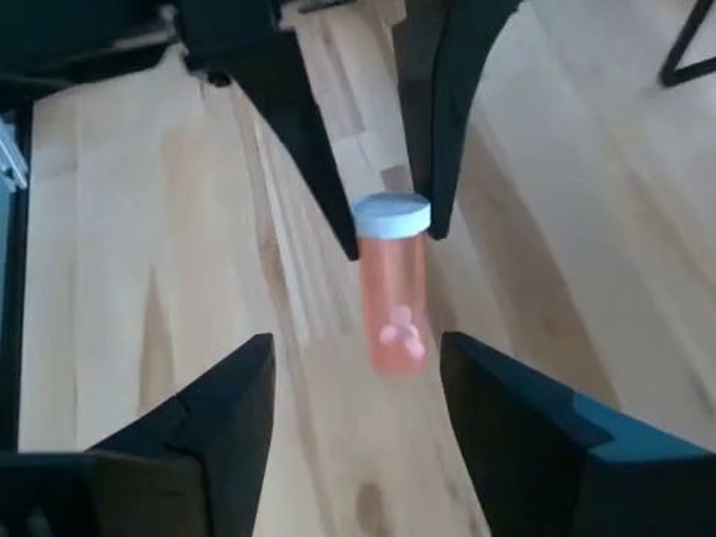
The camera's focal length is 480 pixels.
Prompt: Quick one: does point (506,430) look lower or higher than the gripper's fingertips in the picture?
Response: Point (506,430) is lower in the picture.

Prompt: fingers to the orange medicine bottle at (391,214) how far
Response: Estimated at 5 cm.

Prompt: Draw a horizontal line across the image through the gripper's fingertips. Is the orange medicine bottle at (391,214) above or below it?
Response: The orange medicine bottle at (391,214) appears above the gripper's fingertips in the image.

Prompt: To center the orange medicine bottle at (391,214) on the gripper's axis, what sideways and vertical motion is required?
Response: Move 1 cm right and 2 cm up.

